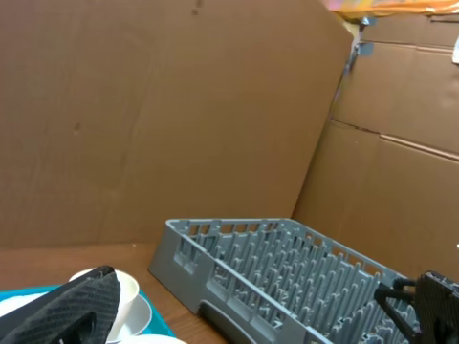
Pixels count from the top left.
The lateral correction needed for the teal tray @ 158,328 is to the left.
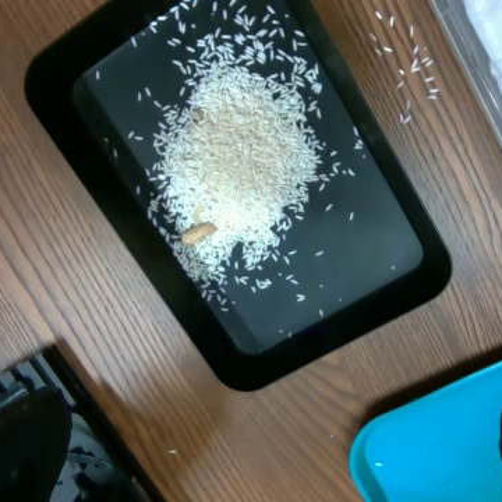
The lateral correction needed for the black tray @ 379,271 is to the right.
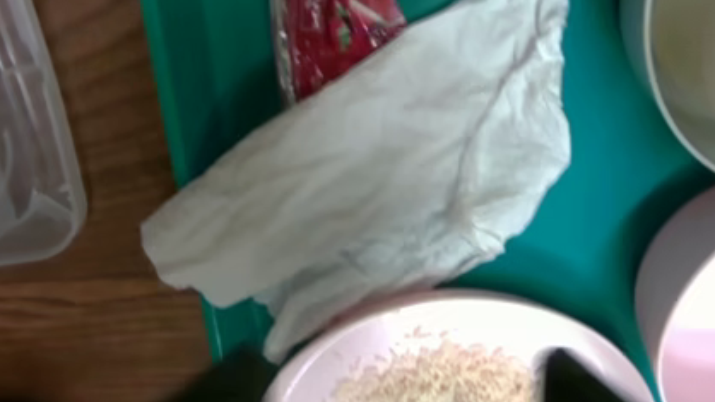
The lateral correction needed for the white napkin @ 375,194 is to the left.
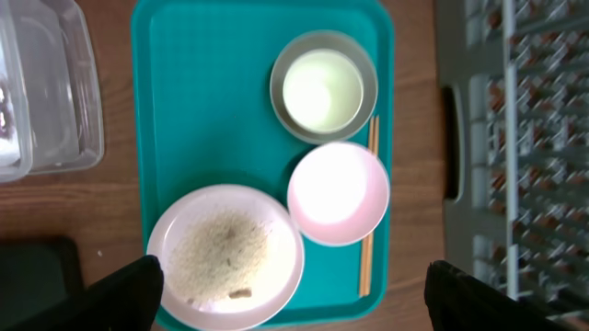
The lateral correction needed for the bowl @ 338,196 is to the right.
